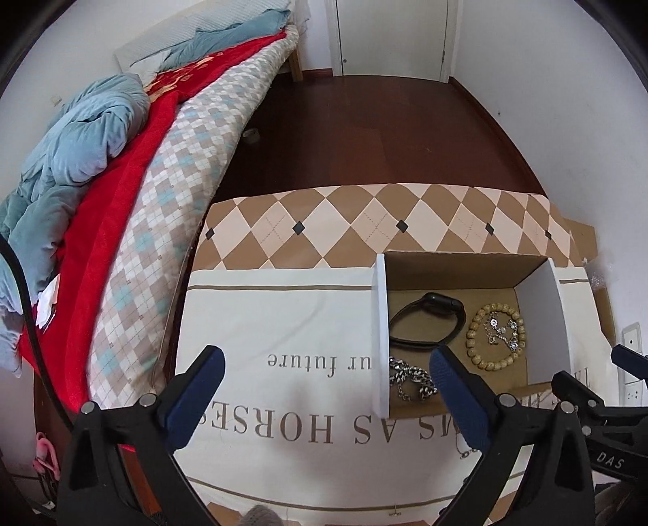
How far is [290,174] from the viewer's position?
0.96m

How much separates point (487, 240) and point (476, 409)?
25.8cm

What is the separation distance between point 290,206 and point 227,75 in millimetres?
672

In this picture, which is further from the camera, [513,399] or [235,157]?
[235,157]

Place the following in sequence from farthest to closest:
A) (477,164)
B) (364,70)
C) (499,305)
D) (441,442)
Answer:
(364,70) > (477,164) > (499,305) > (441,442)

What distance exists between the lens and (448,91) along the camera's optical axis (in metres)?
1.31

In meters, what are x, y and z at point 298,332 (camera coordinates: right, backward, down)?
(-0.026, -0.233, 0.056)

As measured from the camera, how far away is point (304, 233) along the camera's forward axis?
282 millimetres

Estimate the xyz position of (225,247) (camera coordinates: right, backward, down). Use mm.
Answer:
(-121, -285, -32)

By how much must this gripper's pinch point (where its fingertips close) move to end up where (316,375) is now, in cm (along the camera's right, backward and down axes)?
(-0.8, -8.3, 5.8)

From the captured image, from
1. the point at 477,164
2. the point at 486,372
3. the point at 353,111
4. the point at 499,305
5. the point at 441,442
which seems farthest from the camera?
the point at 353,111

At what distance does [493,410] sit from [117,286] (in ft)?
1.29

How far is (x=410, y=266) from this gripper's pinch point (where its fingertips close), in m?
0.10

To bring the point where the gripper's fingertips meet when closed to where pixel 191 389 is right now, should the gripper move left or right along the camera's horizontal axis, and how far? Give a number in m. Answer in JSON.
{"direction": "left", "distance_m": 0.049}

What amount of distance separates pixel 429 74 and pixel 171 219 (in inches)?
82.63

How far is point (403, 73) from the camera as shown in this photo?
1389 mm

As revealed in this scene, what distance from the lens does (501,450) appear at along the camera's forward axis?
41 millimetres

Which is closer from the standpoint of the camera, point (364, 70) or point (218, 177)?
point (218, 177)

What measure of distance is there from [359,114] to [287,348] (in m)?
1.34

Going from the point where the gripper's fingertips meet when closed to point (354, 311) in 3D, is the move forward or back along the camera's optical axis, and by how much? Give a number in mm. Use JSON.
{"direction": "forward", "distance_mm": 107}

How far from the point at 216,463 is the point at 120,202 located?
400 millimetres

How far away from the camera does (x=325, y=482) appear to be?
166 mm

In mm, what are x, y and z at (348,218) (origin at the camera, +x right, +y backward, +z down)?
(27, -285, -65)

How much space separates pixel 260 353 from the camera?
0.23 meters

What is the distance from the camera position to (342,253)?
0.27m

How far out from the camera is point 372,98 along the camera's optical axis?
1241 mm

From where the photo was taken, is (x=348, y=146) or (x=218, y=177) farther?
(x=348, y=146)
